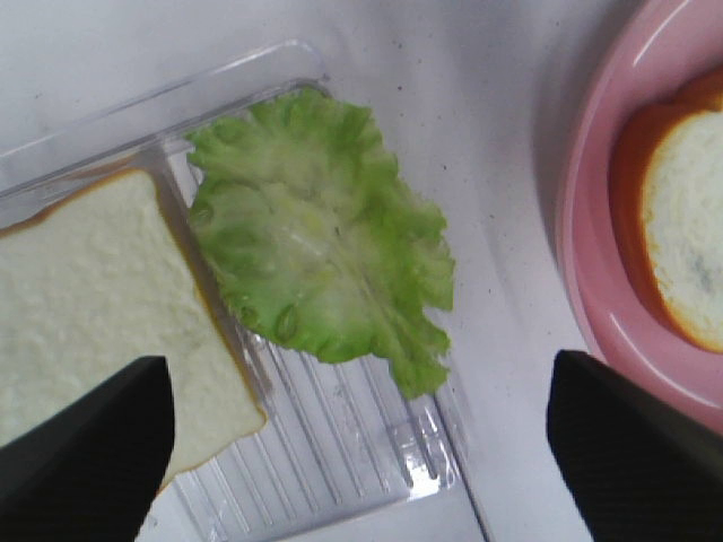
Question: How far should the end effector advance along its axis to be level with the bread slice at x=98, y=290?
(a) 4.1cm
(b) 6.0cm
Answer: (b) 6.0cm

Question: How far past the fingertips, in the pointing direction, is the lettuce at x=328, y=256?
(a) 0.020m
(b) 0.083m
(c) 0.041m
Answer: (b) 0.083m

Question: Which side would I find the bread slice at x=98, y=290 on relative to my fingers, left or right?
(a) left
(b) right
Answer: (a) left

